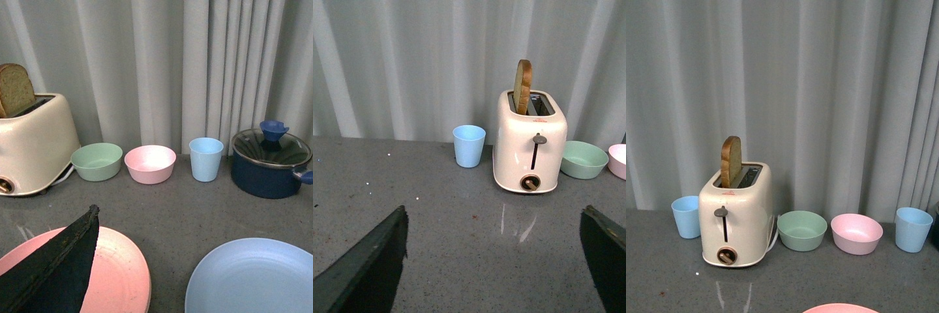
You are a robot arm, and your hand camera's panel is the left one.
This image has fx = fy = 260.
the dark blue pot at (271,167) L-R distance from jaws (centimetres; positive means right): 15.6
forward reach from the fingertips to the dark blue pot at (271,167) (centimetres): 34.3
